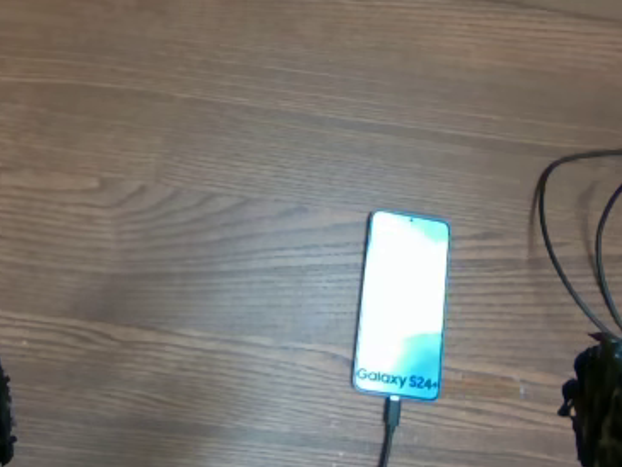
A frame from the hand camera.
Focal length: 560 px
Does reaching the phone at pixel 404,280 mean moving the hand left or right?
right

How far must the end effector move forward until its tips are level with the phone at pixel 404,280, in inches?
13.2

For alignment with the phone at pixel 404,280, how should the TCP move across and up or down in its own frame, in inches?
right 4.5, down 8.5

